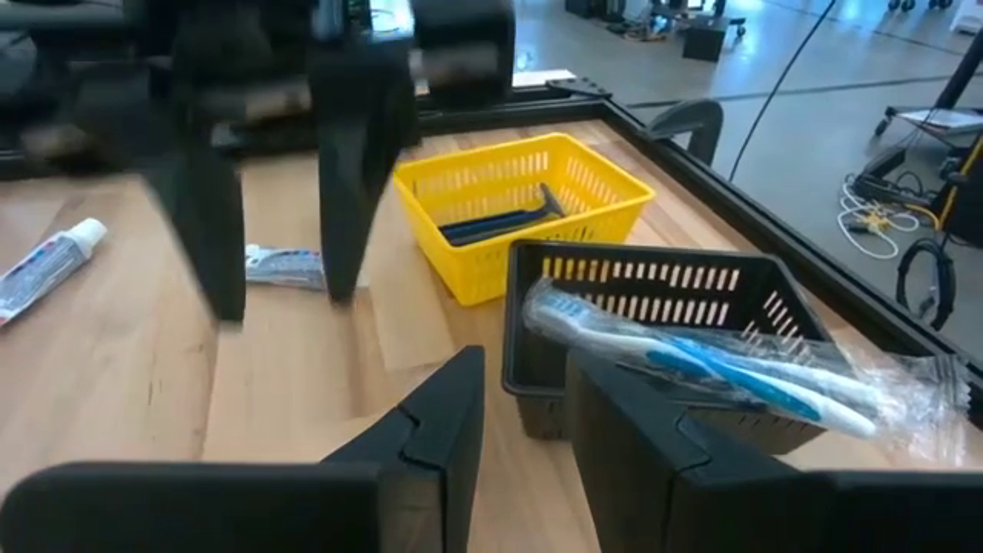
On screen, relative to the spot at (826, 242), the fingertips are lower.
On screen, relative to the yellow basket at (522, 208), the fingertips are lower.
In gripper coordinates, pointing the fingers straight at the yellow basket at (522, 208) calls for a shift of 1.8 centimetres right and 3.4 centimetres down.
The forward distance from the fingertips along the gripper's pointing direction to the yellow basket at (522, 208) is 31.1 centimetres.
